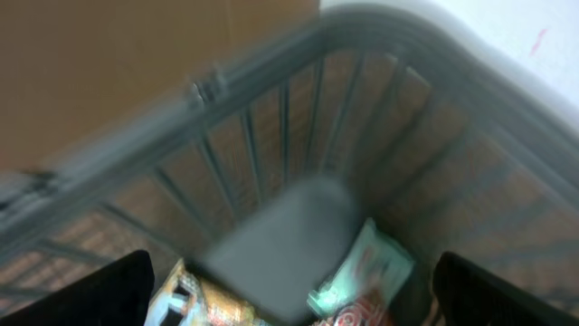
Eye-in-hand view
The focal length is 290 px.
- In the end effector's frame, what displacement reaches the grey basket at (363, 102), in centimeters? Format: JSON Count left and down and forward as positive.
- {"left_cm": -6.9, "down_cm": -0.1, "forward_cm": 20.7}
